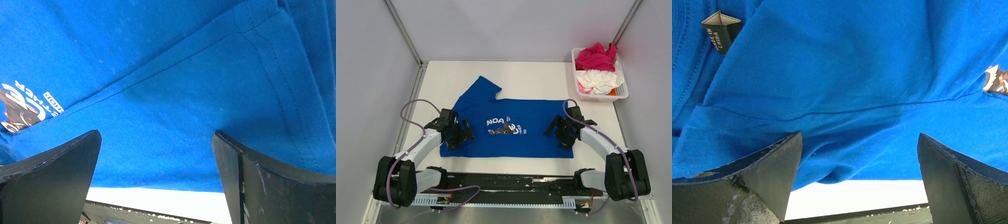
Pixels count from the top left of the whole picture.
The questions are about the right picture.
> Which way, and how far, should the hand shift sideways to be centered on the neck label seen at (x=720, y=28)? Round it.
left 7 centimeters
